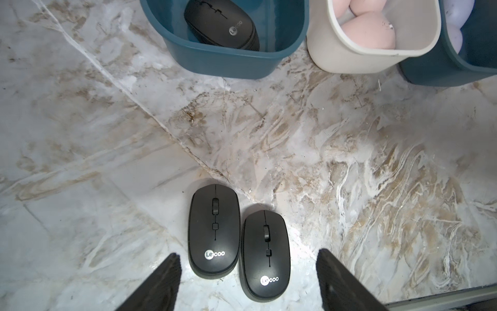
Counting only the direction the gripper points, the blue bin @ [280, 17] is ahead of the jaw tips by 22.2 cm.
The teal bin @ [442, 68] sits 34.2 cm from the gripper's fingertips.
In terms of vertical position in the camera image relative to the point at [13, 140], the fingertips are further down.
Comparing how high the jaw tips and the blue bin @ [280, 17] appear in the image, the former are lower.
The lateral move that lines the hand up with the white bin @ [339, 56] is 11.4 cm right.
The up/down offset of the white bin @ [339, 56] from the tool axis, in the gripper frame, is 10.0 cm up.
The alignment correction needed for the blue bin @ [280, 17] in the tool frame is 4.6 cm right and 14.3 cm up.
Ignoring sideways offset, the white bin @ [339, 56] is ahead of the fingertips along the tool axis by 18.0 cm.
